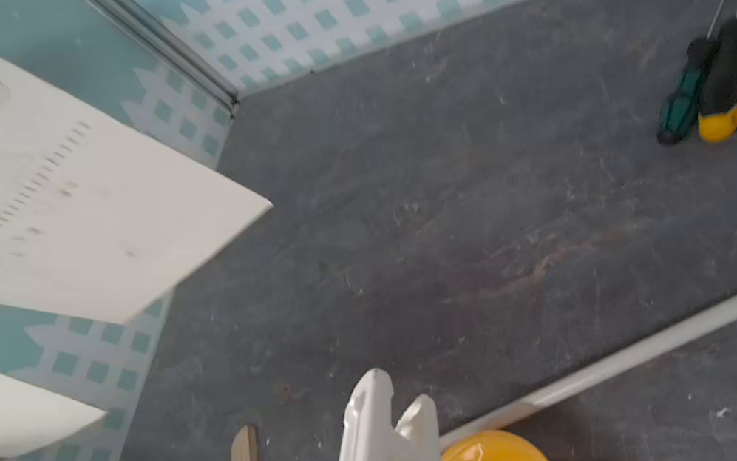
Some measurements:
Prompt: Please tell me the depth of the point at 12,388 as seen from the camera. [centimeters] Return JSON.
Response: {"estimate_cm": 21}

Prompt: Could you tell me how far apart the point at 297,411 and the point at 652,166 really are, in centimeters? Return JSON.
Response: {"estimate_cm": 41}

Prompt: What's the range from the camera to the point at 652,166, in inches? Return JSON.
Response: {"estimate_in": 16}

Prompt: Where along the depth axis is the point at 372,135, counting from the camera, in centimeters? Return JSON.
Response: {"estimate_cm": 66}

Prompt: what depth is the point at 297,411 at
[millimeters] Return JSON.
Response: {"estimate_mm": 536}

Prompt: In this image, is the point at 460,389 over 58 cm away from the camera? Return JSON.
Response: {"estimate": false}

